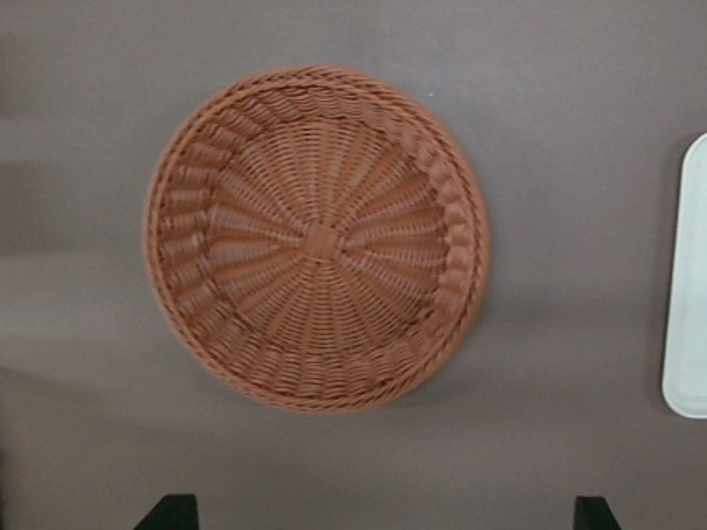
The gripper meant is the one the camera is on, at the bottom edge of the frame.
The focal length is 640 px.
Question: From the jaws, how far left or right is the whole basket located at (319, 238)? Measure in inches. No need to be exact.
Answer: Around 4 in left.

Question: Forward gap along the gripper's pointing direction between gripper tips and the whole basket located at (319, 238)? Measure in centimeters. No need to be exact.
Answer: Around 43 cm forward.

